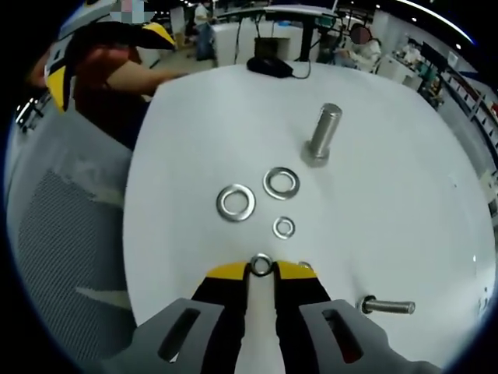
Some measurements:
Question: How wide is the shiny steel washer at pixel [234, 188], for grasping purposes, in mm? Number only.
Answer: 36

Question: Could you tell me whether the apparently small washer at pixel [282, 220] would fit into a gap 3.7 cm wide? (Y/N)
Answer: Y

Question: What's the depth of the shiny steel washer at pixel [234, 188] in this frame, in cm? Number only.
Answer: 15.8

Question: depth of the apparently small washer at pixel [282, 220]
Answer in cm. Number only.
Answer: 14.3

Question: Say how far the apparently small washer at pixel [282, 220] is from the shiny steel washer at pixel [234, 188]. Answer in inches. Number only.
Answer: 2.1

